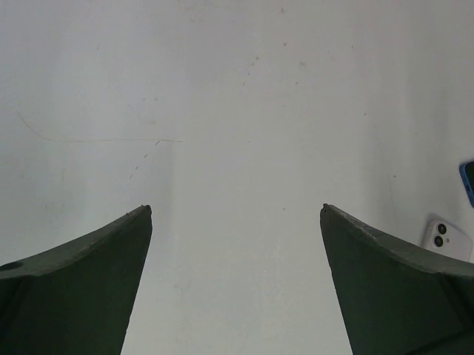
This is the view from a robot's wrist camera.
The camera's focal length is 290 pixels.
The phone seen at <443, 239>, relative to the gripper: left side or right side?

It's right for the phone seen at <443, 239>.

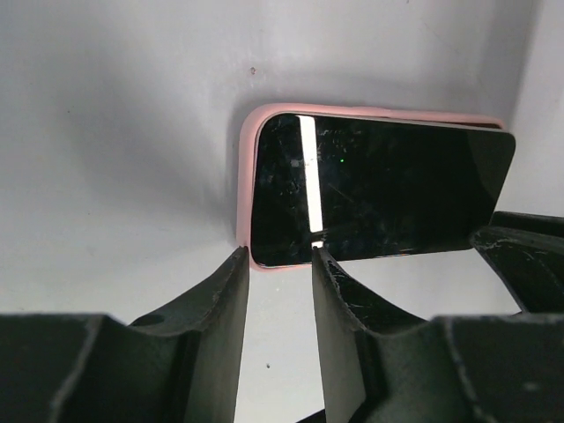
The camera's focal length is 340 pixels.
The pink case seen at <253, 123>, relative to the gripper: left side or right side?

It's left for the pink case.

